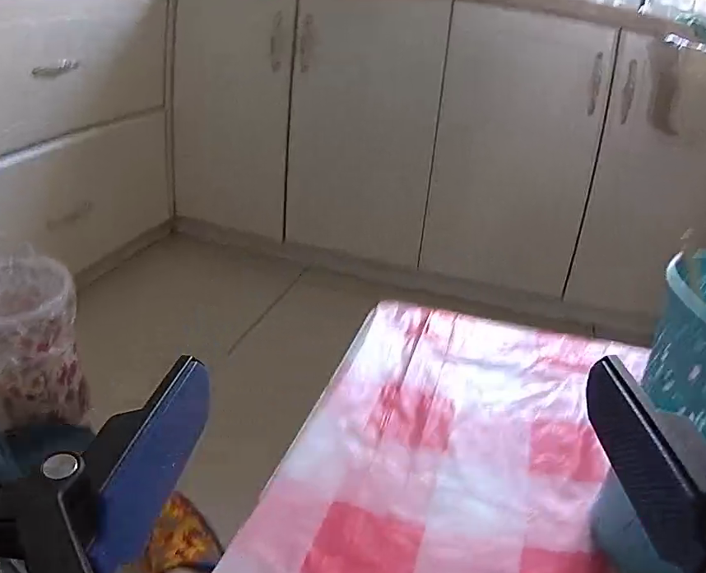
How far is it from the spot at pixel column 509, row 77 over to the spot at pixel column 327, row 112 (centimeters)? The actual distance between the spot at pixel column 509, row 77 and the spot at pixel column 327, row 112 is close to 43.4 centimetres.
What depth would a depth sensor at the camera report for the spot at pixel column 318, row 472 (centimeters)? The distance between the camera and the spot at pixel column 318, row 472 comes out to 28.4 centimetres.
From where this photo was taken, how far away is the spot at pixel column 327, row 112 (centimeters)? The z-distance from the camera to the spot at pixel column 327, row 112 is 115.0 centimetres.
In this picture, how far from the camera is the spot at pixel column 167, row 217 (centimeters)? The spot at pixel column 167, row 217 appears at a camera distance of 142.3 centimetres.
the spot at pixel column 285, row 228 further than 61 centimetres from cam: Yes
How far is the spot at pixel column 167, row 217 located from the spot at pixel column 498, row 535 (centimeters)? The spot at pixel column 167, row 217 and the spot at pixel column 498, row 535 sit about 137.0 centimetres from each other.
